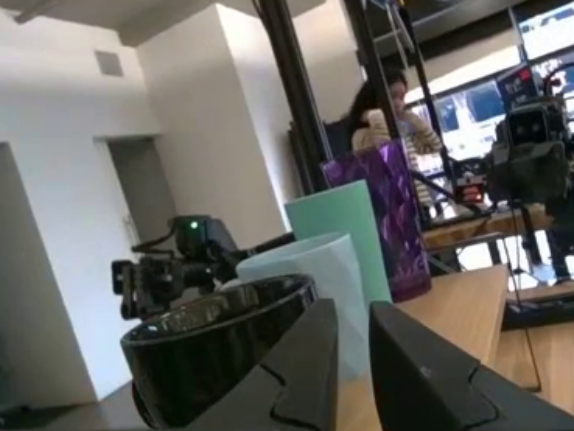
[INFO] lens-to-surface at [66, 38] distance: 467 centimeters.
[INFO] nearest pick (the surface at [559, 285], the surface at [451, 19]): The surface at [559, 285].
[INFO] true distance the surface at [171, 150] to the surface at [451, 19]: 303 centimeters.
